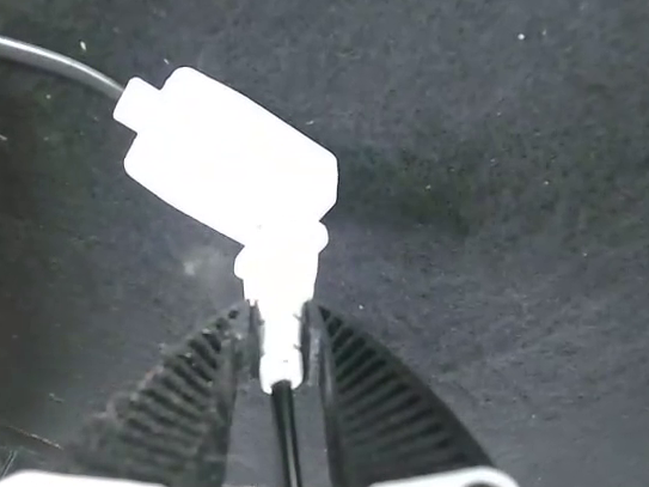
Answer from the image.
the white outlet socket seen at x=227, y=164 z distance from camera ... 13.3 centimetres
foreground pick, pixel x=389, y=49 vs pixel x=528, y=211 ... pixel x=389, y=49
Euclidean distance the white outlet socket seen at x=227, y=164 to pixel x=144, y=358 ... 10.3 centimetres
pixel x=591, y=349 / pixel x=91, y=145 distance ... 16.9 centimetres
